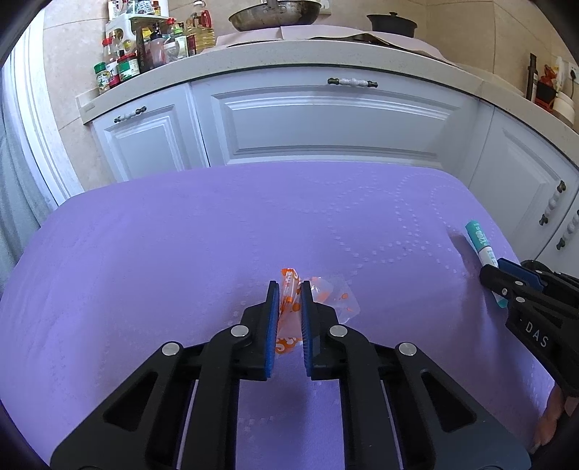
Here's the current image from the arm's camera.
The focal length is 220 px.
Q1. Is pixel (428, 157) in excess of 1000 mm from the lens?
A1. no

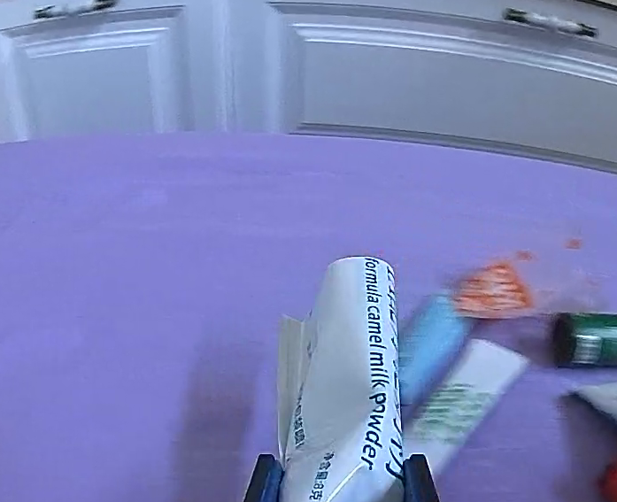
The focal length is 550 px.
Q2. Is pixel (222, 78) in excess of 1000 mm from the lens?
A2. no

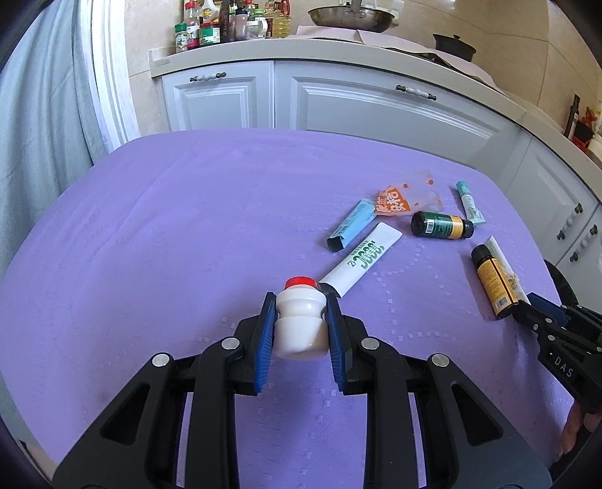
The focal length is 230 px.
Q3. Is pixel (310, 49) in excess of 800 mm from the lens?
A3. no

